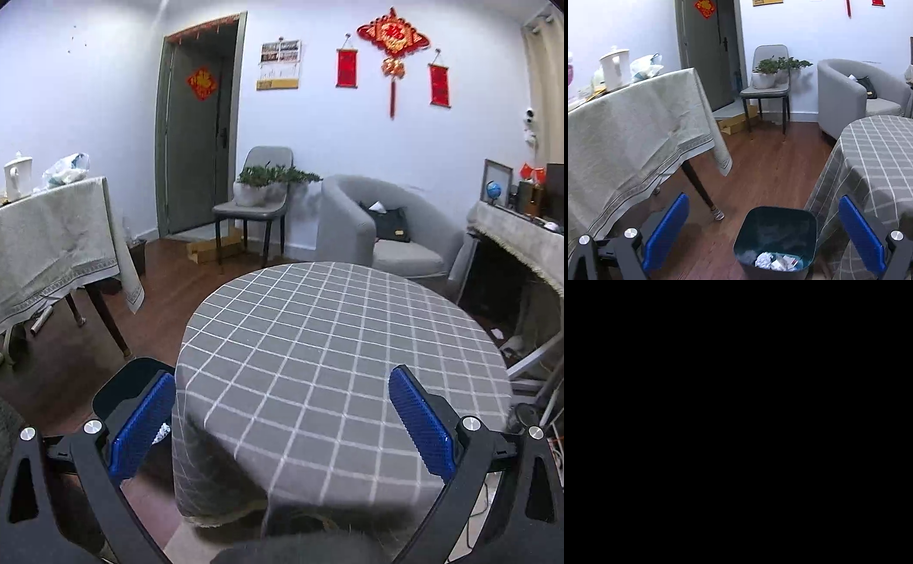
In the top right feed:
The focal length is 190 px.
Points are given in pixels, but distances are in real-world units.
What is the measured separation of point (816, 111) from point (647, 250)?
1.997m

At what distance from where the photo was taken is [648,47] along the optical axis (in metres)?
1.671

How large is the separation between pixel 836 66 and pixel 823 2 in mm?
682

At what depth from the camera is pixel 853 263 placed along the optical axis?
266 mm

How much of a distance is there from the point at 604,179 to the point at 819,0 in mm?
2016

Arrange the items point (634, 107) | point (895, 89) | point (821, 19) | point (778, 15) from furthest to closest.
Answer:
point (778, 15) → point (821, 19) → point (895, 89) → point (634, 107)

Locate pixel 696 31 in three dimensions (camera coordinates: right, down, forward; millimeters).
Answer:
(-644, -1474, 2221)

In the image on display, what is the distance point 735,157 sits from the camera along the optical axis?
1.475 meters

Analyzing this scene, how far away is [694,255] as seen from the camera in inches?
28.18

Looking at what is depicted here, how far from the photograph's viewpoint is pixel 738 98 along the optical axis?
3330 mm

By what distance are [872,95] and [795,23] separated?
39.34 inches

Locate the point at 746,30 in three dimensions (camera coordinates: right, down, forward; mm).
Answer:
(40, -1153, 1731)

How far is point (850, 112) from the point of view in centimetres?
102.5

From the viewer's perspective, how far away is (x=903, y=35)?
3.552 ft

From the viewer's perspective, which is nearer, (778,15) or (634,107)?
(634,107)

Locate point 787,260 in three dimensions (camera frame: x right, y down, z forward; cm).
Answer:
(17.3, 48.0, 61.8)

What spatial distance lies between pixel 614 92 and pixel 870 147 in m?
0.623

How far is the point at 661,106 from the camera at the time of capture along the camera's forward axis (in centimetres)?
49.7

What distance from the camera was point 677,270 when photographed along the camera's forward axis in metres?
0.641

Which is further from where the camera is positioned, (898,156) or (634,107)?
(634,107)

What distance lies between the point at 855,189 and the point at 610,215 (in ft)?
1.874

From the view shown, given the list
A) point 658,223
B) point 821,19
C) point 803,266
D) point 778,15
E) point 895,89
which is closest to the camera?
point 658,223
